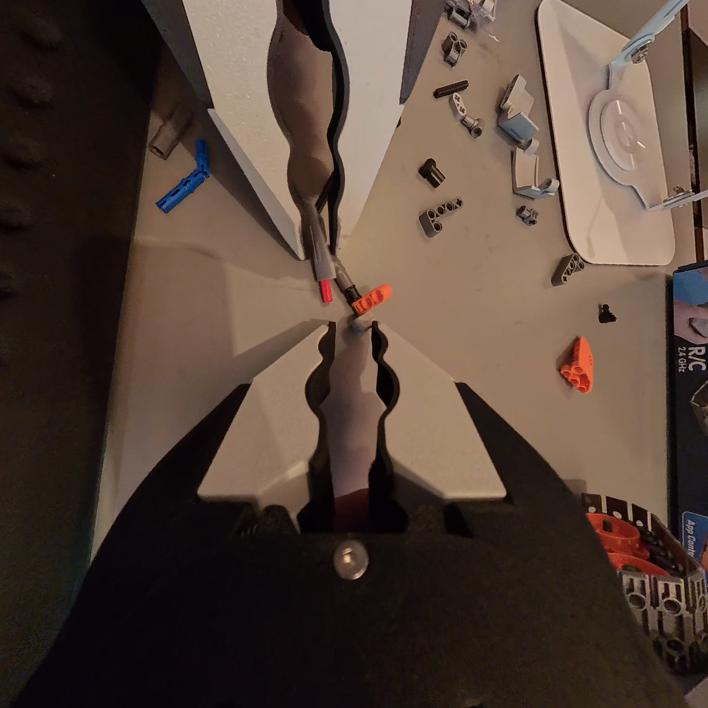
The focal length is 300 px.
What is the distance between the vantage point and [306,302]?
15.2cm

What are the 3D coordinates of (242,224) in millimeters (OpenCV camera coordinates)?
(-54, -62, 142)

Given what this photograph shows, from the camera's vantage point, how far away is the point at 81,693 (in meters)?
0.037

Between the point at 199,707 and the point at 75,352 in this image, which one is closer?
the point at 199,707

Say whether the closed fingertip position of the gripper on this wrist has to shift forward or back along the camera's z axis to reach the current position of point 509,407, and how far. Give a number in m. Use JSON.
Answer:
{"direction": "forward", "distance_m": 0.048}

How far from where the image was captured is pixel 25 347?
9.4 cm

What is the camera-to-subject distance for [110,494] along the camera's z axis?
115 mm

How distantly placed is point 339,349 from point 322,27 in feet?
0.389

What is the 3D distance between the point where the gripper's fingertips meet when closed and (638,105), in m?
0.380

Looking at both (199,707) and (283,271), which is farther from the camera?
(283,271)

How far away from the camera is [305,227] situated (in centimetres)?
14.8

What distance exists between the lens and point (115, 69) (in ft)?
0.370

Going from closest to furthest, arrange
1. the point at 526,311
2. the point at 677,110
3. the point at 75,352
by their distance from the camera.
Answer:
the point at 75,352
the point at 526,311
the point at 677,110

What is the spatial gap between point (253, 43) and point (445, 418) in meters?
0.120

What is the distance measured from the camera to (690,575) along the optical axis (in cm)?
12.8

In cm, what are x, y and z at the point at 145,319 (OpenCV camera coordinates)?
(-8.7, -1.5, 12.4)

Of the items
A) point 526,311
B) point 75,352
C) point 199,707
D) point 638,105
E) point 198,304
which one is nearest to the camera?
point 199,707

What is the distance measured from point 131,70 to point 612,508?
0.357 metres

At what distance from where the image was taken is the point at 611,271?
0.259 m

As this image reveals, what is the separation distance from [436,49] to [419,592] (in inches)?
11.38

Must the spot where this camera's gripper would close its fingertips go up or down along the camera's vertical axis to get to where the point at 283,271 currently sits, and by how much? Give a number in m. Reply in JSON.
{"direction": "up", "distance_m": 0.026}

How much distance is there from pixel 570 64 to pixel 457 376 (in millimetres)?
294

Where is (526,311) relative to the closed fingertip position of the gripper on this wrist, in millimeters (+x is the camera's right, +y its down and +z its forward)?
(124, -16, 62)

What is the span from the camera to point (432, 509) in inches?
2.37

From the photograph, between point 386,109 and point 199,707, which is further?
point 386,109

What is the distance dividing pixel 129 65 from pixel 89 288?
0.091m

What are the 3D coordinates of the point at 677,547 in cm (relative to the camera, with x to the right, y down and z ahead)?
(16.5, 9.8, 15.1)
